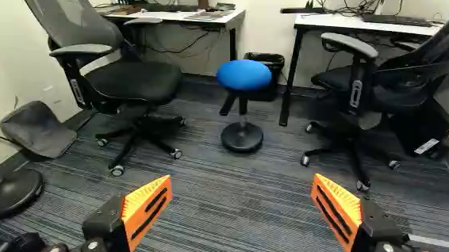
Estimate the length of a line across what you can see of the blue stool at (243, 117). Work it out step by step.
Real size: about 59.9 cm
Edge pixels: (243, 59), (243, 151)
Apparent size = 151 - 59 = 92 px
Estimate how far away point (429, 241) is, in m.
0.824
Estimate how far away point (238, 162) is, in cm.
133.0
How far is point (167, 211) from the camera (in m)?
1.053
